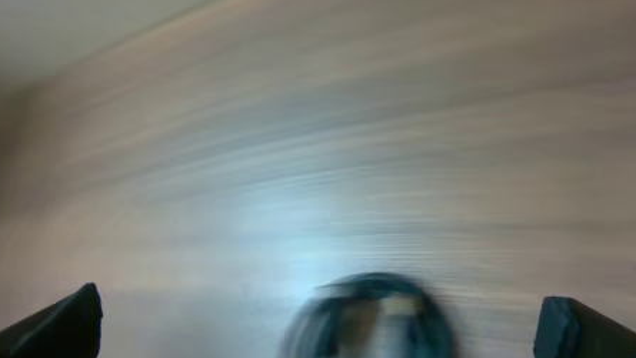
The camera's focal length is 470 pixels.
**Question:** Depth ordering question: the point at (293,260) in front of the point at (576,149) relative to the camera?
**Answer:** No

**Question:** Which lies at a shorter distance from the camera: the point at (243,294) or the point at (460,157)?
**Answer:** point at (460,157)

**Question:** the point at (550,30) vs the point at (578,257), which is further away
**Answer:** point at (550,30)

**Question:** distance the point at (550,30) and the point at (460,157)
Measure in millimetres. Leave out the unit.
**Answer:** 118

**Question:** Is the point at (120,156) in excess of 1100 millimetres from the lens?
**Answer:** No

**Question:** How far apart are the point at (243,294) and the point at (120,156) in real space, point to point, in millimetres? Leave out the unit.
**Answer:** 315

